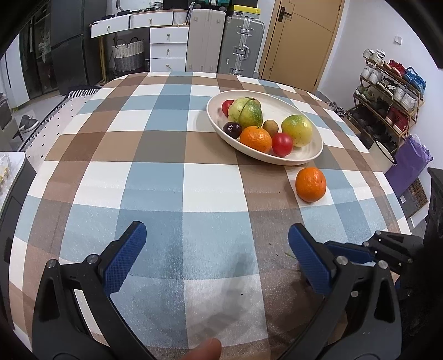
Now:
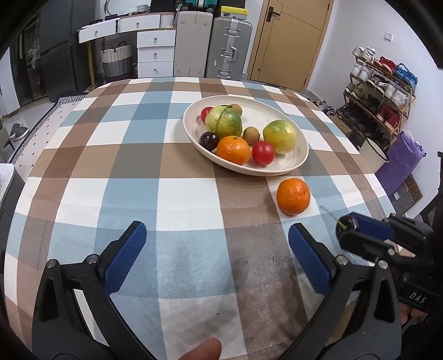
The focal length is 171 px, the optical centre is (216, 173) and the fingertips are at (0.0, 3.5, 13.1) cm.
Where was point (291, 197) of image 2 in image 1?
[310, 183]
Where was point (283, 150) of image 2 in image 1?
[300, 142]
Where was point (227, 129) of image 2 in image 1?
[249, 120]
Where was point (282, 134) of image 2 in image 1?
[299, 127]
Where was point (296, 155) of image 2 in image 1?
[312, 148]
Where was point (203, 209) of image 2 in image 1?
[227, 193]
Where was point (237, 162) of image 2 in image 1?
[260, 150]
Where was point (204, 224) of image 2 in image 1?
[229, 206]
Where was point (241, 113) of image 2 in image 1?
[260, 107]
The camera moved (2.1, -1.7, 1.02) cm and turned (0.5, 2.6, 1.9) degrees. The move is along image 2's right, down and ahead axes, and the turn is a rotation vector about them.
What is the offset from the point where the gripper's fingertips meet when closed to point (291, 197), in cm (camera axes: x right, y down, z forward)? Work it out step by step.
Same point in image 1: (310, 183)
Lens distortion: large, but it has little effect on this depth
Without the rotation = (310, 183) rotated by (-0.5, -2.6, -1.9) degrees = (300, 181)
Shift in y = 181 - 197 = -16 px
Pixels from centre = 181 - 173 = 8 px
Depth = (focal length * move down - pixels from centre * move ahead) / shift = (171 * (-1.7) - 8 * 1.02) / (-16) = (-290.7 - 8.16) / (-16) = -298.86 / (-16) = 18.7 cm
Right of the camera ~ 8.8 cm
Down from the camera ~ 2.7 cm
From the fingertips = (right, down, depth) - fingertips = (8.8, 2.7, 18.7) - (0.0, 3.5, 13.1) = (8.8, -0.8, 5.6) cm
Between the fingers? no
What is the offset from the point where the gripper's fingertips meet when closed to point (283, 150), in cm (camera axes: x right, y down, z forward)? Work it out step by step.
Same point in image 1: (300, 142)
Lens distortion: too large to triangulate
Depth by eye ~ 25.7 cm
Right of the camera ~ 10.7 cm
Down from the camera ~ -3.8 cm
From the fingertips = (right, down, depth) - fingertips = (10.7, -3.8, 25.7) - (0.0, 3.5, 13.1) = (10.7, -7.3, 12.6) cm
Between the fingers? no
